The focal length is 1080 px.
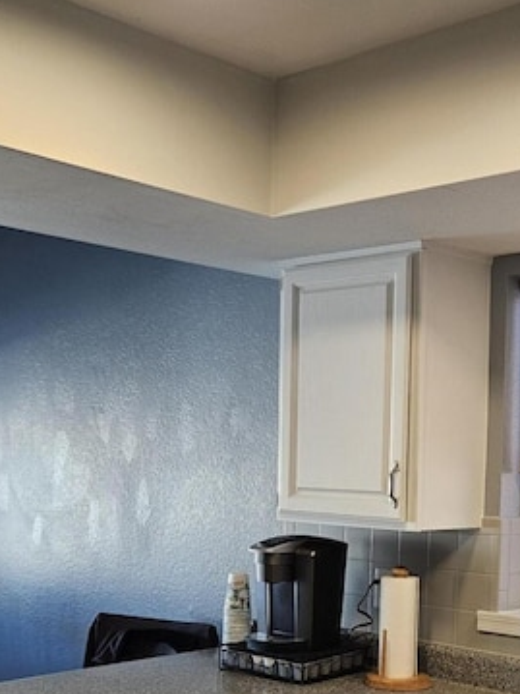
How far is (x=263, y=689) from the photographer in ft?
8.85

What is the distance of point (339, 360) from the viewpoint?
2.89m

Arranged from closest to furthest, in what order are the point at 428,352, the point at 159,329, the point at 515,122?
the point at 515,122 → the point at 428,352 → the point at 159,329

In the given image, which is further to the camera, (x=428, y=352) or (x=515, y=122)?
(x=428, y=352)

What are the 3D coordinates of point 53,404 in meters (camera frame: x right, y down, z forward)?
(-0.83, 0.25, 4.48)

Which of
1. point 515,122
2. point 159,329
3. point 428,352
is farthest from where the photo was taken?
point 159,329

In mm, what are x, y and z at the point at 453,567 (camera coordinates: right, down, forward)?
(533, 606, 2916)

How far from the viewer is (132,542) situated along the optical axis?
157 inches

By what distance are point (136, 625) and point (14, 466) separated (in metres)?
1.24

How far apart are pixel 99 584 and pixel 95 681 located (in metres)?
1.38

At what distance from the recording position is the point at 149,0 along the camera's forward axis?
86.6 inches

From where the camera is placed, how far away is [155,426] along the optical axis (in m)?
3.95

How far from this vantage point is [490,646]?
279cm

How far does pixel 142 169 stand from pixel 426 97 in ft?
1.95

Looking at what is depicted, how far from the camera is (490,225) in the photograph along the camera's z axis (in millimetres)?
2532

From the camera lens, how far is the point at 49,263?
458cm

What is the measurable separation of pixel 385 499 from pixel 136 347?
1584 millimetres

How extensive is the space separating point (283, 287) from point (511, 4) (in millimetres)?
1117

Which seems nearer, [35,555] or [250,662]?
[250,662]

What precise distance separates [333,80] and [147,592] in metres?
2.13

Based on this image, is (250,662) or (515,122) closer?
(515,122)

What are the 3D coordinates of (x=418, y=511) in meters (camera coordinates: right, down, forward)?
(0.40, 0.41, 2.70)

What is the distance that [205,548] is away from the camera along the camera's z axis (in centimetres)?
369
